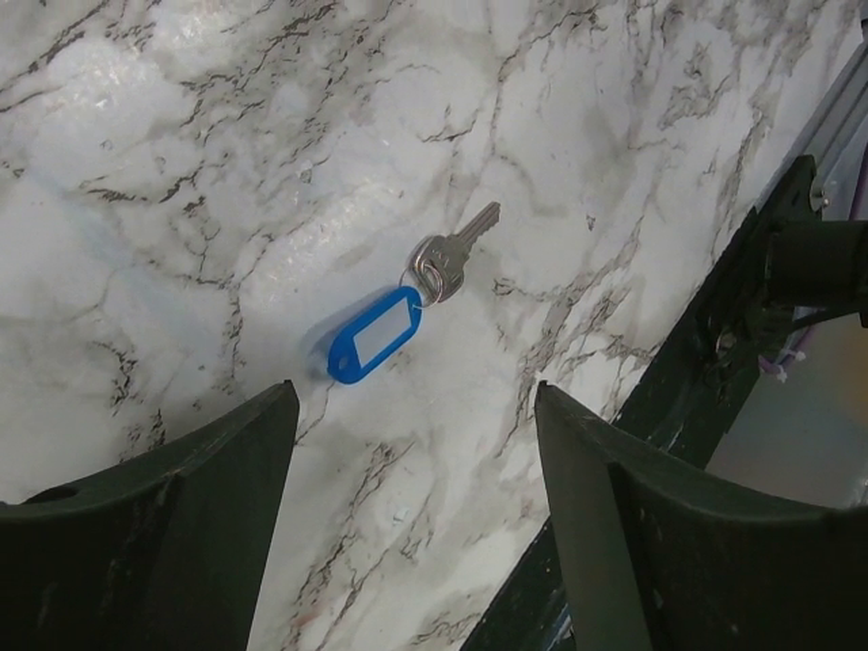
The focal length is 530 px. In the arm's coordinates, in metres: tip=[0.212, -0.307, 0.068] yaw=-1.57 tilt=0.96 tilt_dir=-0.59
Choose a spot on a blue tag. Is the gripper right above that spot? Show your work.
Blue tag: pixel (366, 339)
Where the gripper would land: (338, 373)
Gap right in the picture ≈ 0.013 m
Gap up in the picture ≈ 0.010 m
Picture right, in the arm's axes = (cos(yaw), sin(yaw)) = (cos(-1.57), sin(-1.57)) = (0.001, -1.000)
Picture up, in the arm's axes = (-sin(yaw), cos(yaw)) = (1.000, 0.001)
Move = gap right · picture right + gap up · picture up = 0.013 · (0.001, -1.000) + 0.010 · (1.000, 0.001) = (0.010, -0.013) m
Target = tip + move = (0.212, -0.307) + (0.010, -0.013) = (0.222, -0.320) m
Distance to move = √(0.010² + (-0.013)²) = 0.016 m
Lined up (within 0.02 m)? 0.016 < 0.02, so yes
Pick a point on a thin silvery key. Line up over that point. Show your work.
Thin silvery key: pixel (441, 257)
Where the gripper would land: (338, 373)
Gap right in the picture ≈ 0.050 m
Gap up in the picture ≈ 0.040 m
Picture right, in the arm's axes = (cos(yaw), sin(yaw)) = (cos(-1.57), sin(-1.57)) = (0.001, -1.000)
Picture up, in the arm's axes = (-sin(yaw), cos(yaw)) = (1.000, 0.001)
Move = gap right · picture right + gap up · picture up = 0.050 · (0.001, -1.000) + 0.040 · (1.000, 0.001) = (0.040, -0.050) m
Target = tip + move = (0.212, -0.307) + (0.040, -0.050) = (0.252, -0.357) m
Distance to move = √(0.040² + (-0.050)²) = 0.064 m
Lined up to begin with (within 0.02 m)? 0.064 ≥ 0.02, so no
